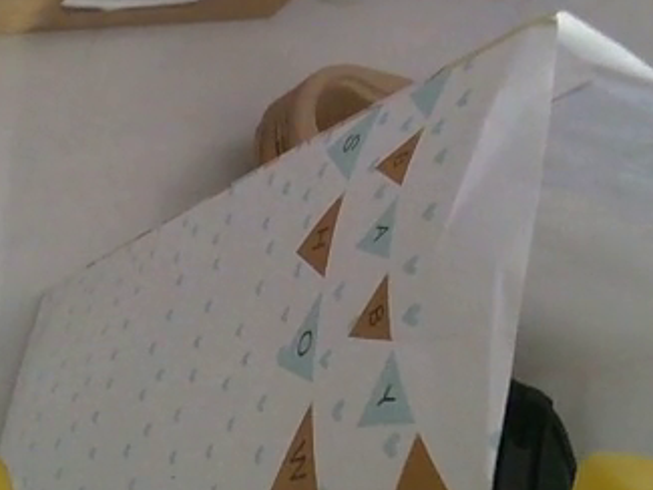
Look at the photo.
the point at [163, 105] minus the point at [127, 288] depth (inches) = 6.1
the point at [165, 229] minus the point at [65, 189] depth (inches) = -4.8
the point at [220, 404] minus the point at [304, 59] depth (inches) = -11.6
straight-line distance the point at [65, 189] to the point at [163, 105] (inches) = 2.8
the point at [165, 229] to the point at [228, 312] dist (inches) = 2.5
